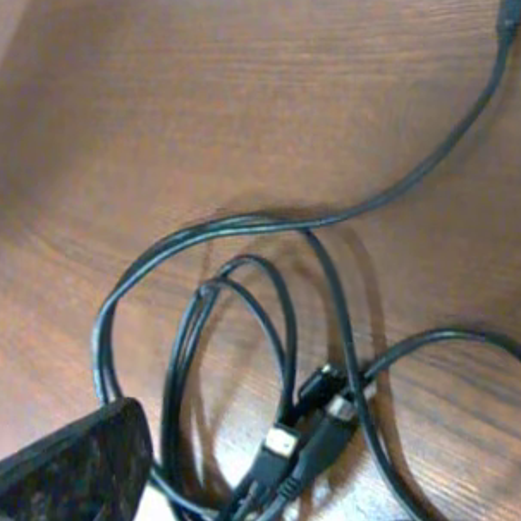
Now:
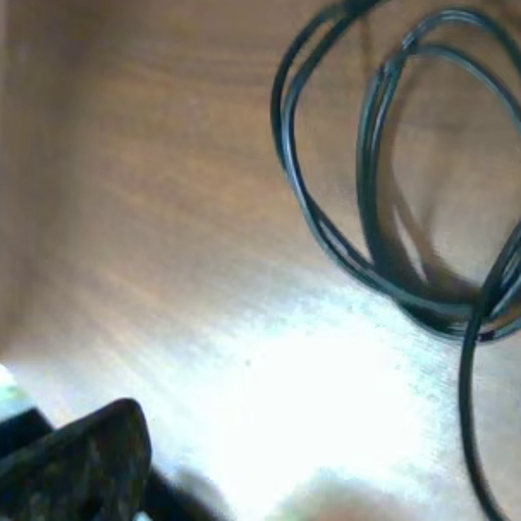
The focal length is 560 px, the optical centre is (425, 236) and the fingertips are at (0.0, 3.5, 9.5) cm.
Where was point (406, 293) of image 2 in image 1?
[175, 495]
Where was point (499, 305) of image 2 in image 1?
[238, 513]
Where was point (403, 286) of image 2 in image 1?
[174, 489]
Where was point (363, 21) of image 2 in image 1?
[205, 247]
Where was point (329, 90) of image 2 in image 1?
[171, 295]
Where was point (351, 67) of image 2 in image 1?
[190, 280]
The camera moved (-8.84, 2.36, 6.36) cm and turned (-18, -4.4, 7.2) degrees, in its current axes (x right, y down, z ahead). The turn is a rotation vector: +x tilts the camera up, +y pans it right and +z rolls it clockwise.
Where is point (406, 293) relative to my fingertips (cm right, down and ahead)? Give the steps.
Same point in image 1: (175, 495)
Lens distortion: small
Corrected for the turn = (175, 495) rotated by (18, 4.4, -7.2) degrees = (265, 322)
Shift in x = 265 - 406 = -141 px
Pixels from centre = 265 - 425 = -160 px
Depth = (focal length × move right - pixels from centre × move ahead) / shift = (560 × (-8.84) - (-160) × 6.36) / (-141) = (-4950.4 - (-1017.6)) / (-141) = -3932.8 / (-141) = 27.9 cm
Right of the camera = (x - centre x) × depth / focal length = (406 - 425) × 27.9 / 560 = -0.9 cm
Down from the camera = (y - centre y) × depth / focal length = (293 - 236) × 27.9 / 560 = 2.8 cm
Offset = (right, down, depth) - fingertips = (-0.9, 2.8, 27.9) - (0.0, 3.5, 9.5) = (-0.9, -0.7, 18.4) cm
Is that point where the fingertips would close? no
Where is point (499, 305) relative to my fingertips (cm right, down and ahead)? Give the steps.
Same point in image 1: (238, 513)
Lens distortion: small
Corrected for the turn = (238, 513) rotated by (18, 4.4, -7.2) degrees = (322, 331)
Shift in x = 322 - 499 = -177 px
Pixels from centre = 322 - 425 = -103 px
Depth = (focal length × move right - pixels from centre × move ahead) / shift = (560 × (-8.84) - (-103) × 6.36) / (-177) = (-4950.4 - (-655.08)) / (-177) = -4295.32 / (-177) = 24.3 cm
Right of the camera = (x - centre x) × depth / focal length = (499 - 425) × 24.3 / 560 = 3.2 cm
Down from the camera = (y - centre y) × depth / focal length = (305 - 236) × 24.3 / 560 = 3.0 cm
Offset = (right, down, depth) - fingertips = (3.2, 3.0, 24.3) - (0.0, 3.5, 9.5) = (3.2, -0.5, 14.8) cm
Is that point where the fingertips would close? no
